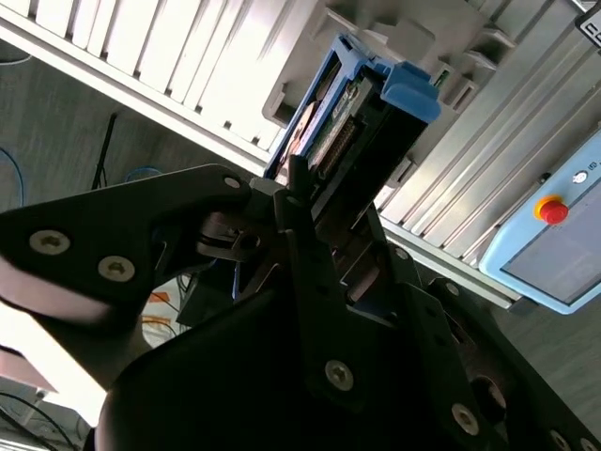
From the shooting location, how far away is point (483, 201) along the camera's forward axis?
518 mm

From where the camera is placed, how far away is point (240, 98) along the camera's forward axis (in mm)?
450

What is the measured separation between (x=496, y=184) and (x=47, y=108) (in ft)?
4.68

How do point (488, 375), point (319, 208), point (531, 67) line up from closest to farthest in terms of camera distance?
point (488, 375)
point (319, 208)
point (531, 67)

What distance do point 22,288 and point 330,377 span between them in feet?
0.18

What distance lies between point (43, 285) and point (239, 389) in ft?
0.12

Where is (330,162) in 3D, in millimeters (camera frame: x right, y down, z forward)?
(11, -22, 136)

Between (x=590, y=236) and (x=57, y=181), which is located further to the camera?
(x=57, y=181)

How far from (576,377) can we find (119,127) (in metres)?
2.56

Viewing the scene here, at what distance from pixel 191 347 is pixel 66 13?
0.48 m

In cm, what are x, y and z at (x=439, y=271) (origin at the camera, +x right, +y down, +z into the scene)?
(21.9, 7.5, 58.0)

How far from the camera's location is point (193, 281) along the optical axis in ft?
4.15

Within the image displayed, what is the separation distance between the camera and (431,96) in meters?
0.11

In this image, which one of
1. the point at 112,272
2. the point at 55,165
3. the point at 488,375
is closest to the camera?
the point at 112,272

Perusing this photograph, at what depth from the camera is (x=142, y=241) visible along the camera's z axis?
78 mm

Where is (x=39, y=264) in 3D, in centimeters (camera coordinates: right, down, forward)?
(-4.5, 0.7, 6.4)

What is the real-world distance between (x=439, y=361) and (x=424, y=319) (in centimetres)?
1.2

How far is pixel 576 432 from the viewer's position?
86 mm

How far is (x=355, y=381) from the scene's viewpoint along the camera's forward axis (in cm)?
6.8

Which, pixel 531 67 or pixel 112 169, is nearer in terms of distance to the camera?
pixel 531 67

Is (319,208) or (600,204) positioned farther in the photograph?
(600,204)

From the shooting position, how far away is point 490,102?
1.470 ft

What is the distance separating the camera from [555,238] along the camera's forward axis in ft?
1.66
